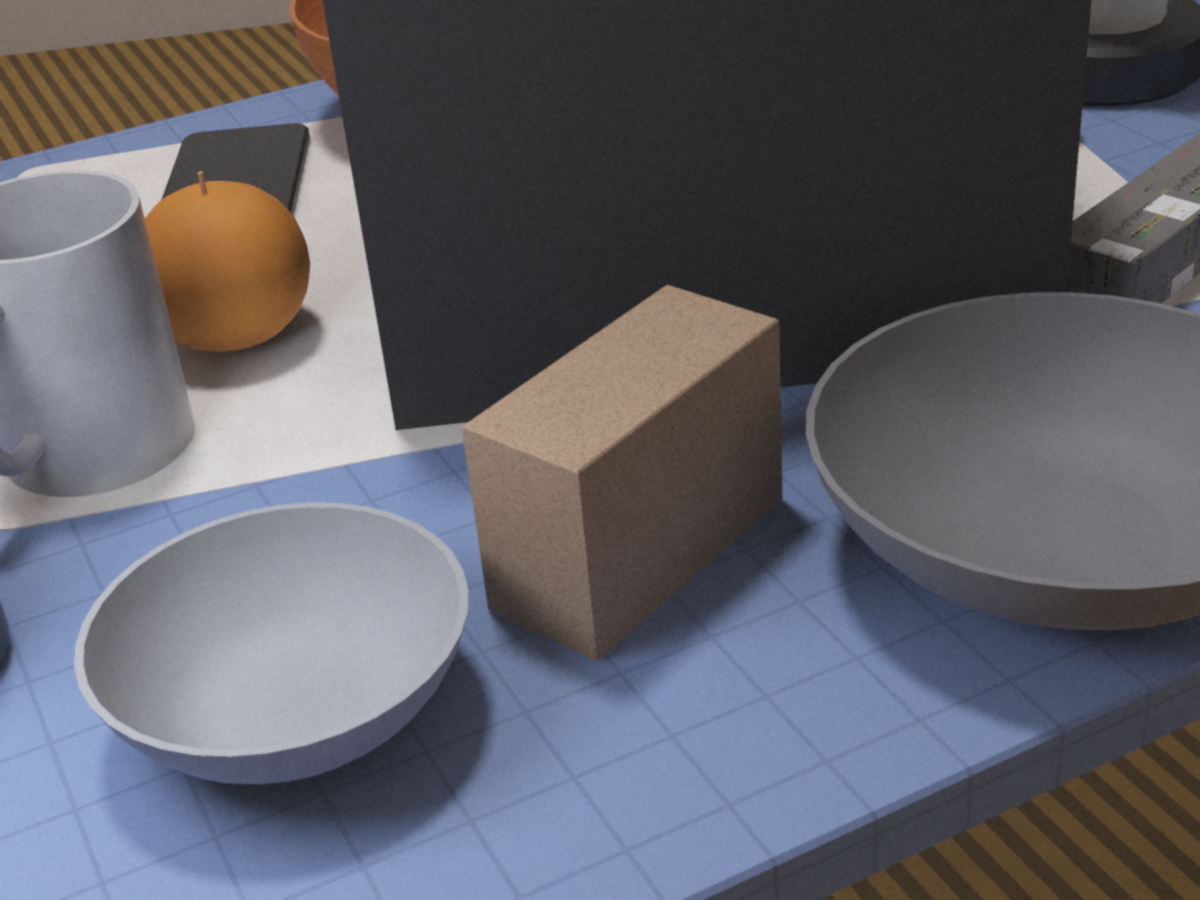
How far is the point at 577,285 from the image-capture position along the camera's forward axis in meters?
0.740

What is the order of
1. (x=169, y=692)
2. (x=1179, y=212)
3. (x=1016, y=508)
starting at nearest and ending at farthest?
1. (x=169, y=692)
2. (x=1016, y=508)
3. (x=1179, y=212)

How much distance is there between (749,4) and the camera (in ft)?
2.224

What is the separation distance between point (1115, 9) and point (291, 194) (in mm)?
478

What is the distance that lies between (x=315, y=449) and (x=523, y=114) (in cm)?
17.8

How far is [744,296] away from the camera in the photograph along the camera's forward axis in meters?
0.750

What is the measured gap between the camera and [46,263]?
0.687 m

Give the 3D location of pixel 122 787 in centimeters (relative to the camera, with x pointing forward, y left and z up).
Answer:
(59.8, 16.4, -11.6)

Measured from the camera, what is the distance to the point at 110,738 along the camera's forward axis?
62.0 centimetres

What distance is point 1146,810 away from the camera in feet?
5.679

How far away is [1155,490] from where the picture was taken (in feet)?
2.251

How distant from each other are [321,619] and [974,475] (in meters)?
0.266

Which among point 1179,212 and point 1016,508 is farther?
point 1179,212

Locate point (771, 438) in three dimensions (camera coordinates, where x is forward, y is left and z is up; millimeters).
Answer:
(685, -68, 5)

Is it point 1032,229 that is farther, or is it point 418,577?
point 1032,229

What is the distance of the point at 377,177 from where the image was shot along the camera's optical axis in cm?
70.4

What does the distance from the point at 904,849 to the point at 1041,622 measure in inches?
3.54

